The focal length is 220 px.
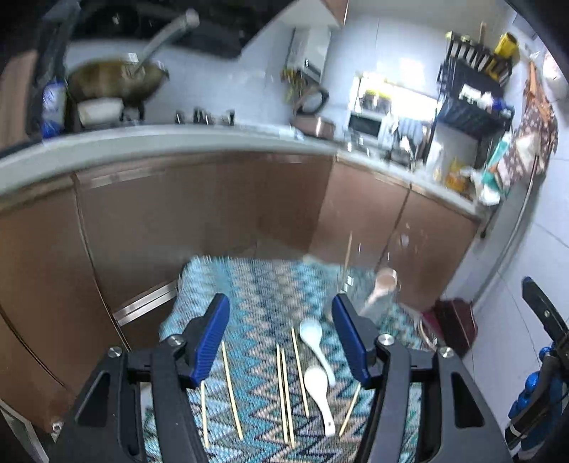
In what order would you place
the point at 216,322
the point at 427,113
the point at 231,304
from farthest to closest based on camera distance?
1. the point at 427,113
2. the point at 231,304
3. the point at 216,322

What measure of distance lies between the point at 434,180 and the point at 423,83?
80.0cm

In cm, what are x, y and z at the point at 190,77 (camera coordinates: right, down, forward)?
(-43.3, -76.6, 75.4)

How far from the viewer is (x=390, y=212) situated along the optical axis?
1.065m

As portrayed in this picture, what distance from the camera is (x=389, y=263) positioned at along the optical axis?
1153 mm

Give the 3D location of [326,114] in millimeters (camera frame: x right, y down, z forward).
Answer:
(366, -1026, 1557)

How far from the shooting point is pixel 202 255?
1.945ft

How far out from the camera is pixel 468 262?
0.807m

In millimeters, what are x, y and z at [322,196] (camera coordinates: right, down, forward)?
(236, -249, 1225)

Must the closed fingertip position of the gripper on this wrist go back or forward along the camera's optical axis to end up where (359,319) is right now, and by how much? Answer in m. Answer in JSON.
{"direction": "back", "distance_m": 0.039}

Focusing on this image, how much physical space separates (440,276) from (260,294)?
107.6cm

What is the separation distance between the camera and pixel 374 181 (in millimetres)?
1060

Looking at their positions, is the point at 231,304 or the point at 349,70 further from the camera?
the point at 349,70

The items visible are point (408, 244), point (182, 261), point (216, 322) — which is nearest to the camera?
point (216, 322)

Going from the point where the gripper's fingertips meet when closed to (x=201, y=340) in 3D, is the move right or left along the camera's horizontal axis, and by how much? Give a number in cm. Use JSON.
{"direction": "left", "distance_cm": 3.2}

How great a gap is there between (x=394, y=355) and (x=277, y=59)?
1634mm

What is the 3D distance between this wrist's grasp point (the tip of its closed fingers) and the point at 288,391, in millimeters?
282

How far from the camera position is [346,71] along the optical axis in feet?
4.388

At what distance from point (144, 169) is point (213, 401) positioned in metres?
0.421

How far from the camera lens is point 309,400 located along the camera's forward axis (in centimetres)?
29.6

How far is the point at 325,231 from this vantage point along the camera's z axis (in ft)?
4.310

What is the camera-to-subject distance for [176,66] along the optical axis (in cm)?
66.4

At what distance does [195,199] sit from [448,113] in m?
1.459

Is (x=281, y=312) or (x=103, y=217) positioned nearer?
(x=103, y=217)

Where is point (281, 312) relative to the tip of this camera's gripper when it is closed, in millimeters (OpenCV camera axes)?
(0, 128, 339)

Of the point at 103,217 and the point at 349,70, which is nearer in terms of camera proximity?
the point at 103,217

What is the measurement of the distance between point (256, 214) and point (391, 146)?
1.220m
